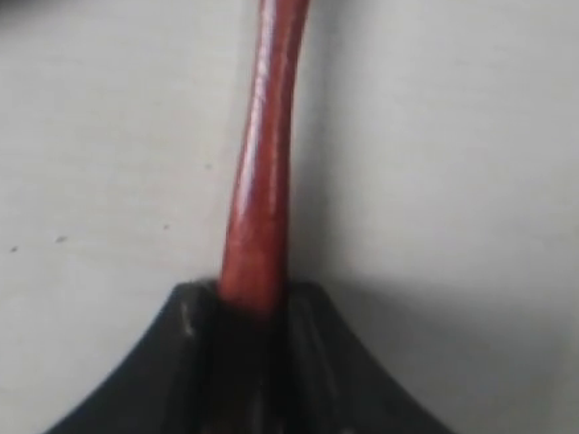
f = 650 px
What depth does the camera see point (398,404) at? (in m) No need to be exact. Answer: Approximately 0.08 m.
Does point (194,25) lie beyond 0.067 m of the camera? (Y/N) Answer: Y.
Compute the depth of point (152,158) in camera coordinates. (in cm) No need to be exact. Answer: Approximately 11 cm.
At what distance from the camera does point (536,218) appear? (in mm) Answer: Approximately 121 mm.
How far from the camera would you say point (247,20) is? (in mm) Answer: Approximately 108 mm.
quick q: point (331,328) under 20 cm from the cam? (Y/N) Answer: Y.
